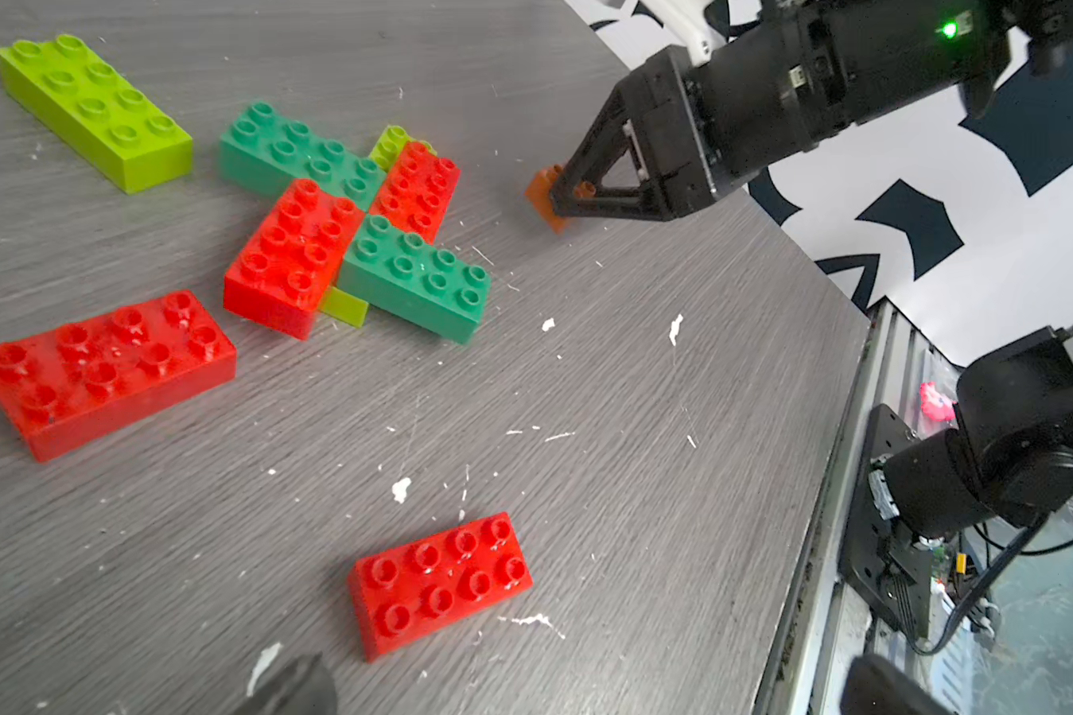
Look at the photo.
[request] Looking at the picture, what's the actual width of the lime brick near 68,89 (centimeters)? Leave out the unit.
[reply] 3.6
